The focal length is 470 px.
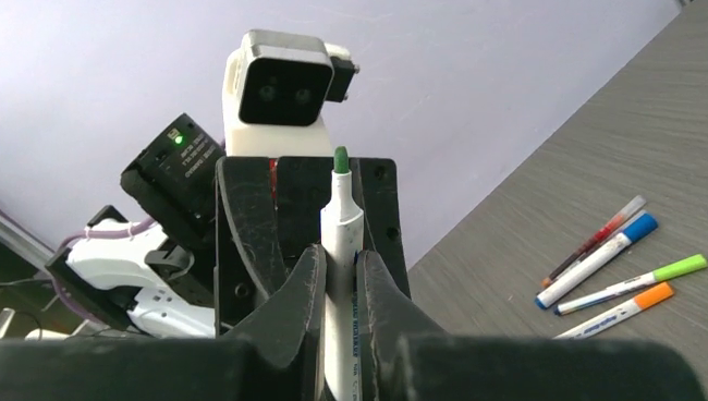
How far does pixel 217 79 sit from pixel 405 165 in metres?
0.324

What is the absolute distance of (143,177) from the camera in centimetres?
27.7

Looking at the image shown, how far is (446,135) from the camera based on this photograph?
776 millimetres

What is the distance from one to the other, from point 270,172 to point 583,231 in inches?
17.63

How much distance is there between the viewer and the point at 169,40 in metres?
0.676

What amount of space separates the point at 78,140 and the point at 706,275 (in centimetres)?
78.6

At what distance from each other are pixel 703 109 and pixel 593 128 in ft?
0.481

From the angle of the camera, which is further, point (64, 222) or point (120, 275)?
point (64, 222)

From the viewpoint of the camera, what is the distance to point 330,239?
0.135m

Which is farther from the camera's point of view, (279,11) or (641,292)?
(279,11)

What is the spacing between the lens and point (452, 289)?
2.120 ft

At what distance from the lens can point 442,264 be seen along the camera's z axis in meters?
0.709

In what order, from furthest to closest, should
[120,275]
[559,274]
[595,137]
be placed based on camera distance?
[595,137] → [559,274] → [120,275]

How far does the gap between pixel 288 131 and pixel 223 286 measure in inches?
3.33

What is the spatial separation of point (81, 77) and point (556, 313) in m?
0.695

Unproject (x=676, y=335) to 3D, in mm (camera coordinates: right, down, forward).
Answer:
(263, 110, 381)

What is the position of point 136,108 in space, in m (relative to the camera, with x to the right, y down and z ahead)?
(-0.323, -0.137, 0.695)

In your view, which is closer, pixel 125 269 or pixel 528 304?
pixel 125 269

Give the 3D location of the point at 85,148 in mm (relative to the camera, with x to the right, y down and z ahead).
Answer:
(-403, -78, 701)

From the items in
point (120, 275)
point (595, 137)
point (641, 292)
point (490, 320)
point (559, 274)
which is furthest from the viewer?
point (595, 137)

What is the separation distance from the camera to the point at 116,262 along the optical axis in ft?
1.449

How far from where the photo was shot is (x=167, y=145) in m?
0.274

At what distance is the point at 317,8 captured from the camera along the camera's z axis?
694mm
